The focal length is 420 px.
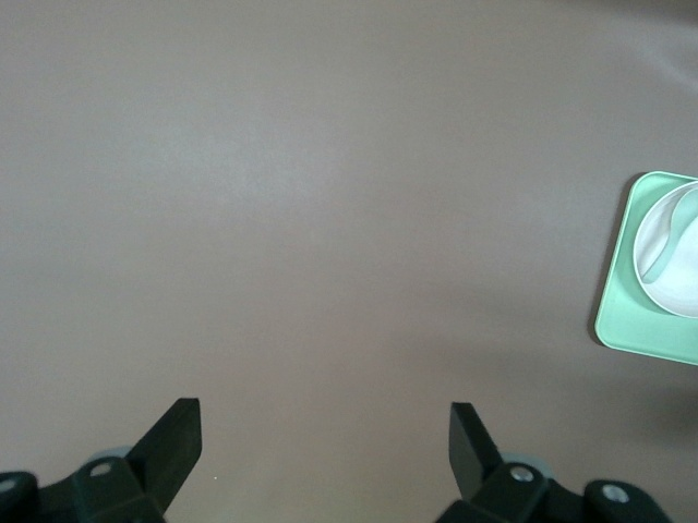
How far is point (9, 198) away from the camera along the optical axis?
2.157 ft

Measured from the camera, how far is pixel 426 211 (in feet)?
2.070

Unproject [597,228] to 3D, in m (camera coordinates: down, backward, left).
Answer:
(-0.056, -0.622, -0.363)

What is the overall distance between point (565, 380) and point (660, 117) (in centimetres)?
41.0

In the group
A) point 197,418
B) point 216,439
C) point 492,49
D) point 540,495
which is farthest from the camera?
point 216,439

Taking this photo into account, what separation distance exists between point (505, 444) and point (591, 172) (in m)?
0.433

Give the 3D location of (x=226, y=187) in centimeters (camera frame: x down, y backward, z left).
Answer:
(-11.9, -64.1, 19.2)

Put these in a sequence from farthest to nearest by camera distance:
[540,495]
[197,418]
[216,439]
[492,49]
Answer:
[216,439] → [492,49] → [197,418] → [540,495]

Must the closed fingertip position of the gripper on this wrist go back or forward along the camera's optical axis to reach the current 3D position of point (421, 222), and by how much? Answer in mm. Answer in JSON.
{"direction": "forward", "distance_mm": 468}

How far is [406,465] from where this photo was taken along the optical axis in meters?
0.669

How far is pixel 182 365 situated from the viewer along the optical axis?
2.200 ft

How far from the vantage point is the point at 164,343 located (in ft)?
2.194

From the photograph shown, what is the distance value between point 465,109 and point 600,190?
0.232 meters

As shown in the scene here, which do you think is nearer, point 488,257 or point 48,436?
point 488,257

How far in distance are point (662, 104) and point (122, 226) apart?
0.823 metres

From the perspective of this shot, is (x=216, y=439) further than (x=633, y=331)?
Yes

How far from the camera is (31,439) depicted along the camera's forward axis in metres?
0.695

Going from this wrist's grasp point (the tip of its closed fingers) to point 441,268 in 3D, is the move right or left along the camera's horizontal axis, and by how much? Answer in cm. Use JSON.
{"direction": "right", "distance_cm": 14.4}

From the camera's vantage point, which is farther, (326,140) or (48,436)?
(48,436)

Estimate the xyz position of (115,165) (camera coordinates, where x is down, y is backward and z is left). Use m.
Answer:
(-0.156, -0.645, 0.365)

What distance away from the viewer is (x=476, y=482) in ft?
0.381

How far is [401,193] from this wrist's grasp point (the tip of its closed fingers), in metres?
0.503

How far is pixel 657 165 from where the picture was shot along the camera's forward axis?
61.0cm

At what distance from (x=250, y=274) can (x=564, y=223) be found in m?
0.478

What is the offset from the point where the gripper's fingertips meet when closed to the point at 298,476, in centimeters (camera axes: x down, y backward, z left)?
(27.8, -51.5, 7.7)

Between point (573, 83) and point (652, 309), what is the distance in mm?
355

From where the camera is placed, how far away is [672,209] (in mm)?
605
